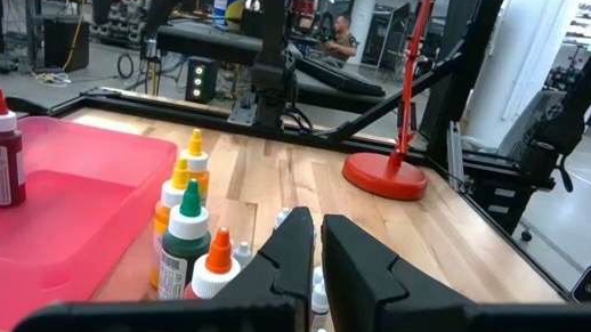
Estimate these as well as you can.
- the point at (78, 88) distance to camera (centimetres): 324.3
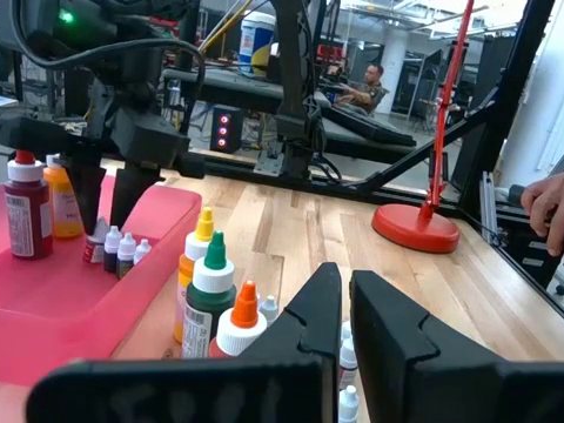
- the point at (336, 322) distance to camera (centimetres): 7.1
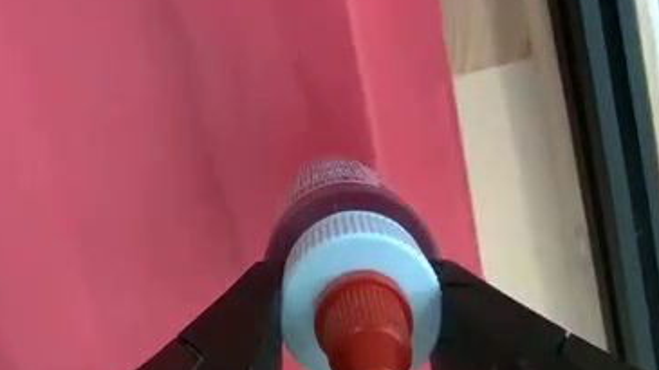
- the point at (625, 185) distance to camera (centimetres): 21.0
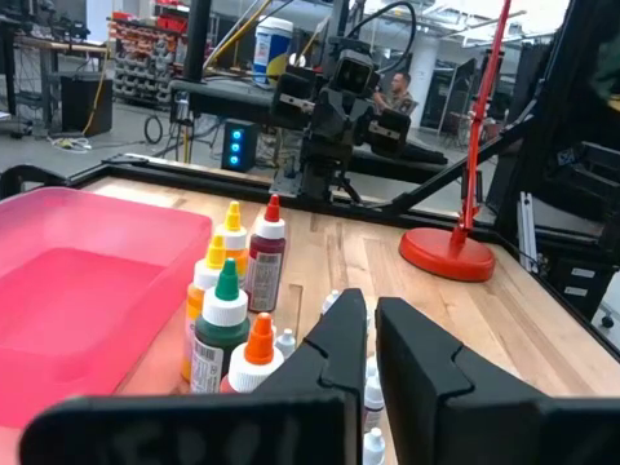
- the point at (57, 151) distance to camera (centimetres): 333.8
